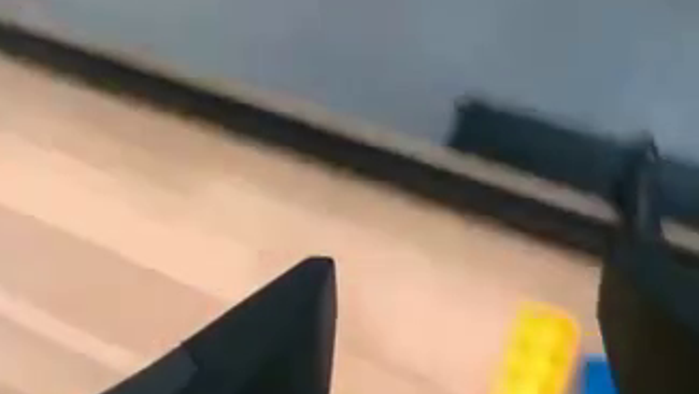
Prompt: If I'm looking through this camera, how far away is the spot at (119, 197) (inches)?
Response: 17.6 in

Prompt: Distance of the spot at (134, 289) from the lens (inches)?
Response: 16.2 in

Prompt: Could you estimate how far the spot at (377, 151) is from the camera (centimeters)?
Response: 41.6 cm

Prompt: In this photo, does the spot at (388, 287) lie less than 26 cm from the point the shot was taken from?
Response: no

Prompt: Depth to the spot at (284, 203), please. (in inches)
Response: 16.6 in

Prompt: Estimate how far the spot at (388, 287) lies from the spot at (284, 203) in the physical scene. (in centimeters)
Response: 8.4 cm

